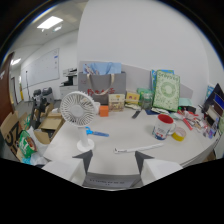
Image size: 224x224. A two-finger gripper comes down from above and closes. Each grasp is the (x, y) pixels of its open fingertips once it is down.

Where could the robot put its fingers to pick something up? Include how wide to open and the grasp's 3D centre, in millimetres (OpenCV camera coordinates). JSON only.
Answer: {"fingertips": [[155, 120], [171, 128]], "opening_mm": 90, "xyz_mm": [229, 54, 338]}

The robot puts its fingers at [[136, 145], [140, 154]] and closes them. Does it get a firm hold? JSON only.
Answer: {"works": true}

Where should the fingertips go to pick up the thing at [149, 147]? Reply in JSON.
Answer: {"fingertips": [[139, 145], [141, 153]]}

